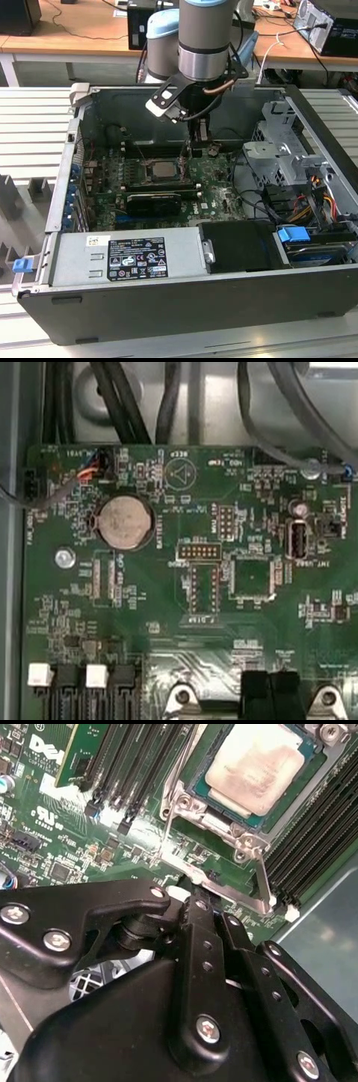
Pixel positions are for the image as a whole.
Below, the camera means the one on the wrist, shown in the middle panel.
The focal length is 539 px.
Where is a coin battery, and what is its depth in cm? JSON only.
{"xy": [124, 520], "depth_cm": 20.1}
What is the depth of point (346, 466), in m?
0.206
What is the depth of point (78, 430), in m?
0.225
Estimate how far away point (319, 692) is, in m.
0.203
